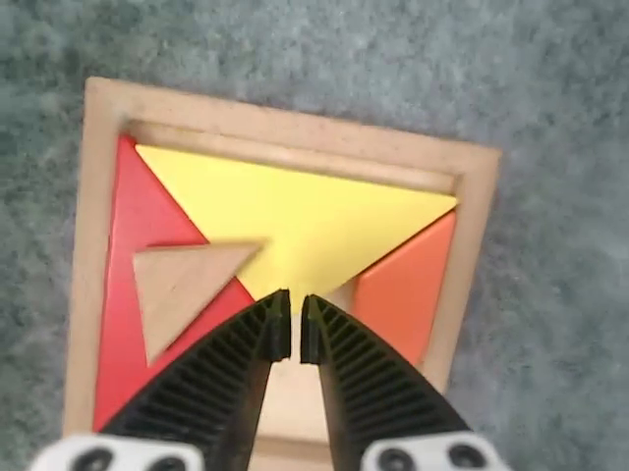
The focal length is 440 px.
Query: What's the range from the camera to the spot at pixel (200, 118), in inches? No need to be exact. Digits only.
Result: 5
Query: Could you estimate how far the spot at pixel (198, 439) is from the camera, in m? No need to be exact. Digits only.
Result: 0.08
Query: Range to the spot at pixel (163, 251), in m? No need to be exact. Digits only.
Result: 0.13
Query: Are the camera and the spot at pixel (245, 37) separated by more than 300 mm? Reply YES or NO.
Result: NO
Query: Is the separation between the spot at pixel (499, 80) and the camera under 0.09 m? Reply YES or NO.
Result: NO
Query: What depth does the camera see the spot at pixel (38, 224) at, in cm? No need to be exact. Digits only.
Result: 14
